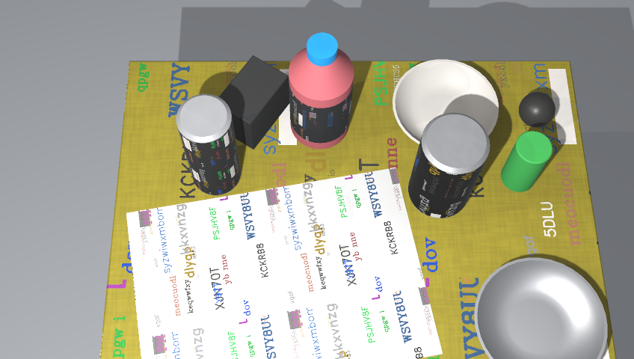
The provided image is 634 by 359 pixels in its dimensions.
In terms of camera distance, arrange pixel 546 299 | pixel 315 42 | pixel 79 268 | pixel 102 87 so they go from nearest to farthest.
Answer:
pixel 315 42
pixel 546 299
pixel 79 268
pixel 102 87

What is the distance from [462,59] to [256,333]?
115.5 cm

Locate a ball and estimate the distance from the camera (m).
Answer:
[537, 109], 0.910 m

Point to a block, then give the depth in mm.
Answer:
[256,100], 882 mm

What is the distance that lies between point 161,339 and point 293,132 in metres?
0.268

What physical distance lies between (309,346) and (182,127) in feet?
0.831

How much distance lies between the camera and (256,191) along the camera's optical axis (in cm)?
90.6

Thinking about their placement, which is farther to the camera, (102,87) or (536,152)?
(102,87)

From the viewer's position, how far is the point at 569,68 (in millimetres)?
976

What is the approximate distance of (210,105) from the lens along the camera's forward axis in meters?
0.797

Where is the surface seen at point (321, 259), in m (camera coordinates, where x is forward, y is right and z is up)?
(0.875, 0.004, -0.084)

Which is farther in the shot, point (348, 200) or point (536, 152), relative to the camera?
point (348, 200)

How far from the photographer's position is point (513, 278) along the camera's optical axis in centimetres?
85.6

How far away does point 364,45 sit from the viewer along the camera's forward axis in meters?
1.859

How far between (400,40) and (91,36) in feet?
2.266

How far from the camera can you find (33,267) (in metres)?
1.636

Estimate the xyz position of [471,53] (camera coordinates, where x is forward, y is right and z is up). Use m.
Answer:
(1.853, 0.344, 0.281)

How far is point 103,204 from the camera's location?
1.693m

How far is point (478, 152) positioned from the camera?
2.602ft
